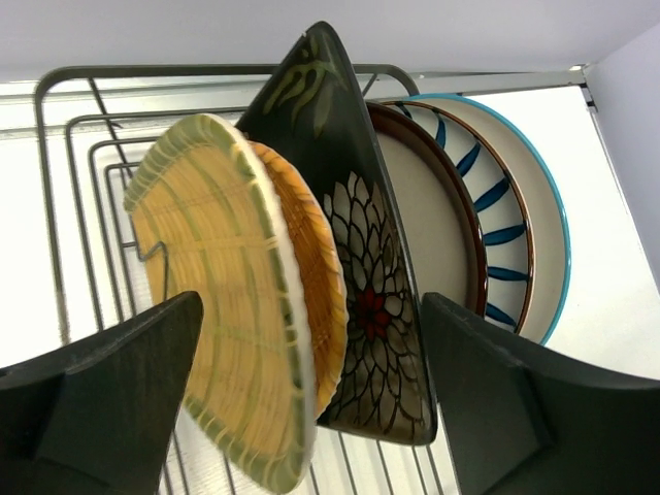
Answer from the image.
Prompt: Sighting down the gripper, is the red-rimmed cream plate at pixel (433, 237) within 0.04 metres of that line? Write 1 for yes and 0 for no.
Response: 0

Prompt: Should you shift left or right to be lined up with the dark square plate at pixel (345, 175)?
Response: Right!

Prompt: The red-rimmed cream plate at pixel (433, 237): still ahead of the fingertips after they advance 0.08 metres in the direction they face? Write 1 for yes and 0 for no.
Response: 0

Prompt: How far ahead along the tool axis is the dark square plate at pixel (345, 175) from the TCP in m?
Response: Still 0.075 metres.

